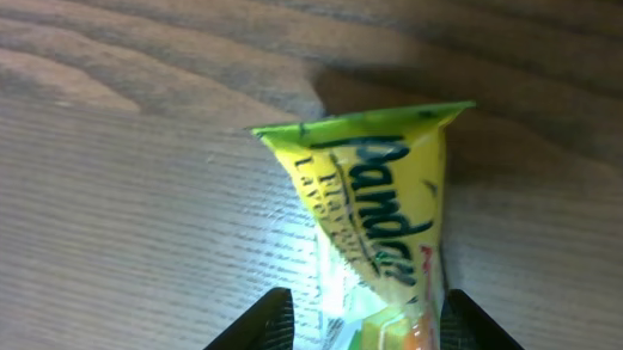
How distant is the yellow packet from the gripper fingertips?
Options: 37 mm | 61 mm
37 mm
